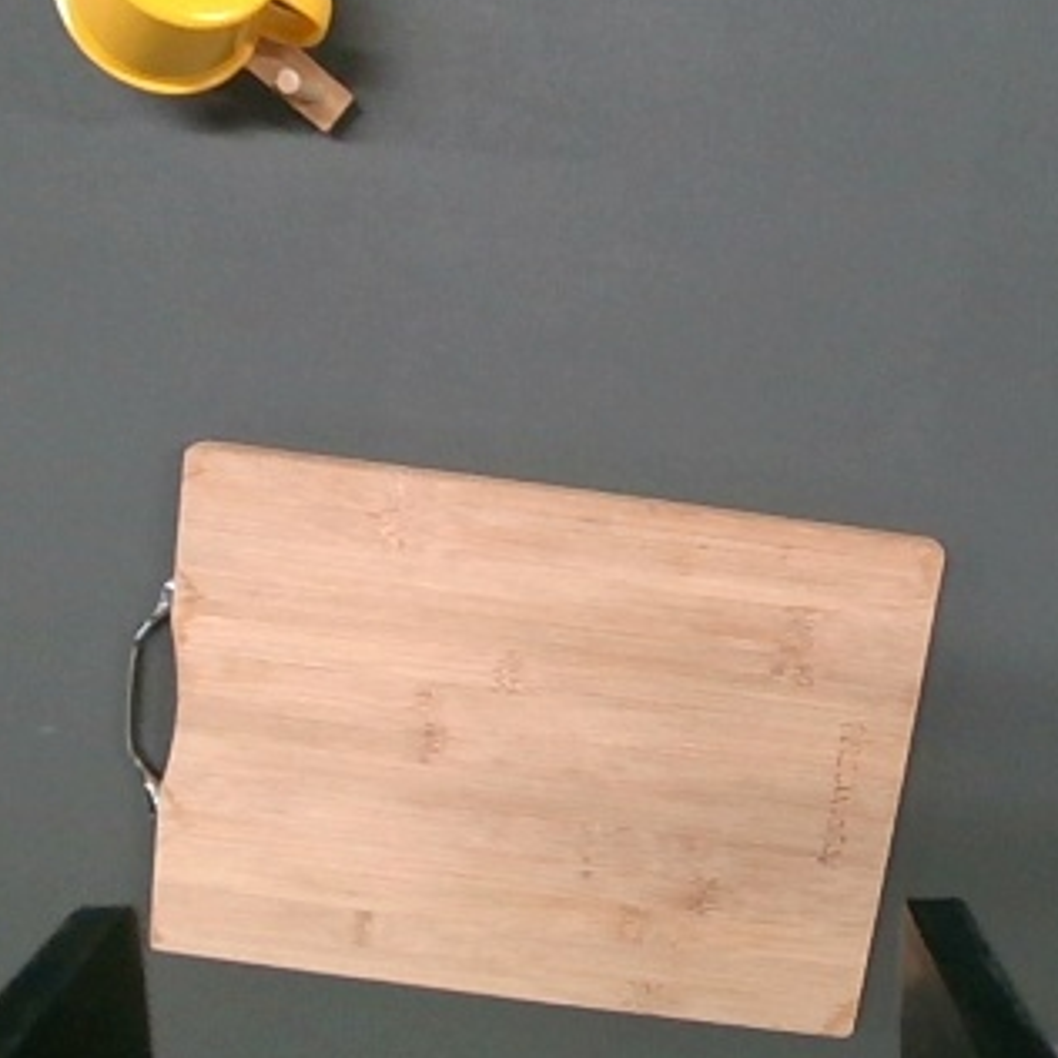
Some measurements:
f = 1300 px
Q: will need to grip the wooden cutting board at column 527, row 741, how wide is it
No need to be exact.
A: 13 inches
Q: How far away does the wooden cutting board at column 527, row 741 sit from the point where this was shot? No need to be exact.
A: 23 inches
